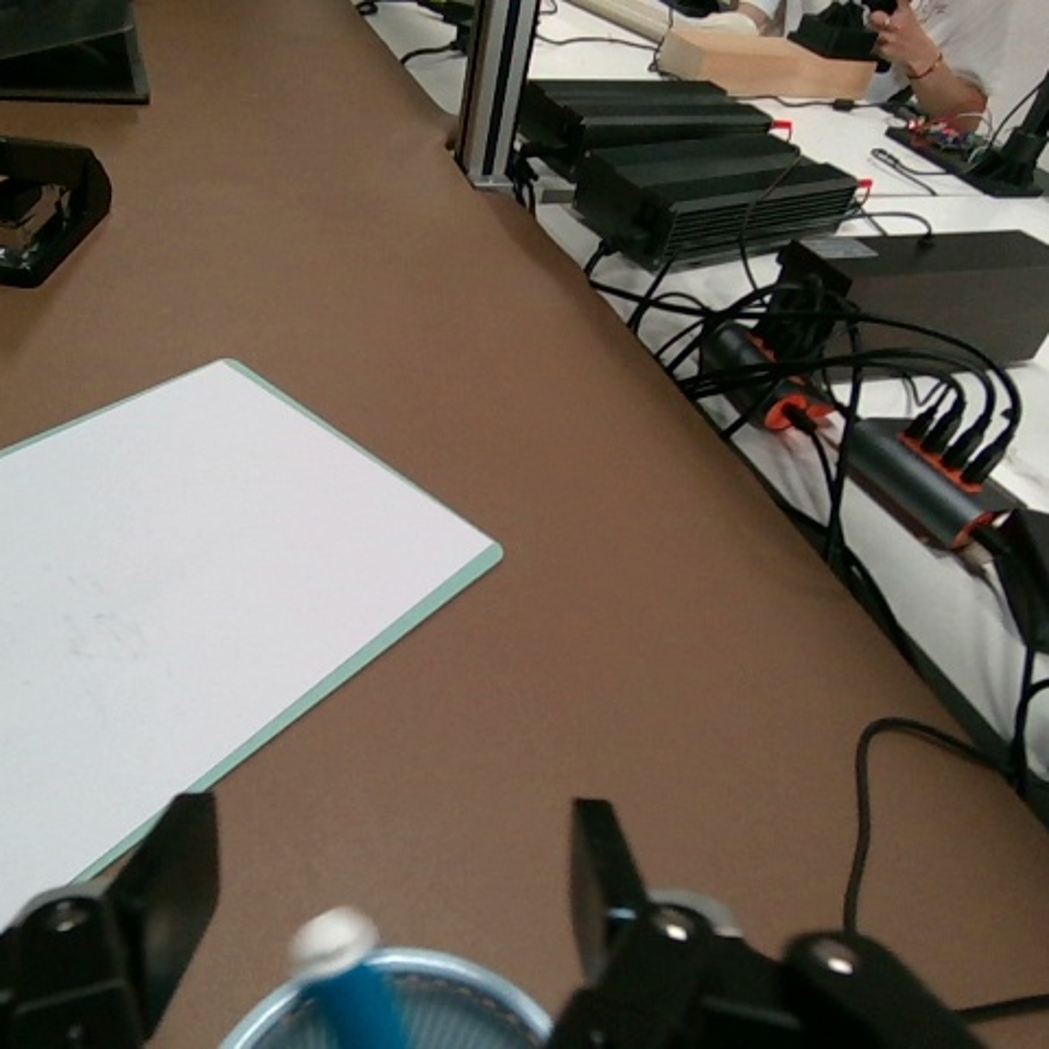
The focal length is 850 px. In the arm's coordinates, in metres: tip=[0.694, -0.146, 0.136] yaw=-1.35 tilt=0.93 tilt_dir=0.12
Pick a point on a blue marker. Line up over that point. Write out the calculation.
Blue marker: pixel (331, 949)
Where the gripper would land: (362, 1047)
Gap right in the picture ≈ -0.012 m
Gap up in the picture ≈ -0.006 m (as if seen from straight overhead; perspective puts the point's pixel above the landing spot)
Picture right, in the arm's axes = (cos(yaw), sin(yaw)) = (cos(-1.35), sin(-1.35)) = (0.219, -0.976)
Picture up, in the arm's axes = (-sin(yaw), cos(yaw)) = (0.976, 0.219)
Move = gap right * picture right + gap up * picture up = -0.012 * (0.219, -0.976) + (-0.006) * (0.976, 0.219) = (-0.008, 0.010) m
New position = tip + move = (0.694, -0.146) + (-0.008, 0.010) = (0.686, -0.136) m
Length of the move = sqrt((-0.008)^2 + 0.010^2) = 0.013 m
Lined up to begin with (within 0.02 m)? 0.013 < 0.02, so yes
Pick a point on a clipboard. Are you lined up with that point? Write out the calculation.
Clipboard: pixel (49, 639)
Where the gripper would land: (362, 1047)
Gap right in the picture ≈ -0.139 m
Gap up in the picture ≈ 0.147 m
Picture right, in the arm's axes = (cos(yaw), sin(yaw)) = (cos(-1.35), sin(-1.35)) = (0.219, -0.976)
Picture up, in the arm's axes = (-sin(yaw), cos(yaw)) = (0.976, 0.219)
Move = gap right * picture right + gap up * picture up = -0.139 * (0.219, -0.976) + 0.147 * (0.976, 0.219) = (0.113, 0.168) m
New position = tip + move = (0.694, -0.146) + (0.113, 0.168) = (0.807, 0.022) m
Length of the move = sqrt(0.113^2 + 0.168^2) = 0.202 m
Lined up (within 0.02 m)? 0.202 >= 0.02, so no
